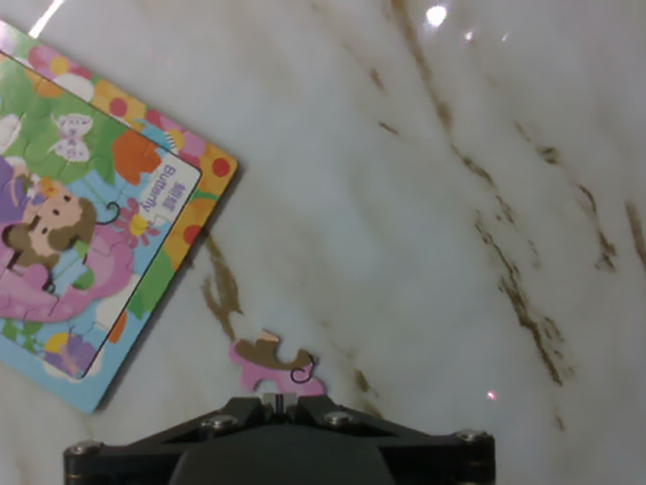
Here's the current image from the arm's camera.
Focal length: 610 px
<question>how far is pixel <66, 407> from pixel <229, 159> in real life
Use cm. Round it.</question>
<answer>15</answer>
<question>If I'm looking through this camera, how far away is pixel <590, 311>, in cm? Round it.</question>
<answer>30</answer>
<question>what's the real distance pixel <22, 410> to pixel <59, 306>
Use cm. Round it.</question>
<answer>6</answer>
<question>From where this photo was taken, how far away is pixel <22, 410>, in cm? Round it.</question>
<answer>30</answer>
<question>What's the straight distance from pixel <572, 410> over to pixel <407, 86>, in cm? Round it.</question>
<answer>18</answer>
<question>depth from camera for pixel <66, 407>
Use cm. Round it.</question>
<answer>30</answer>
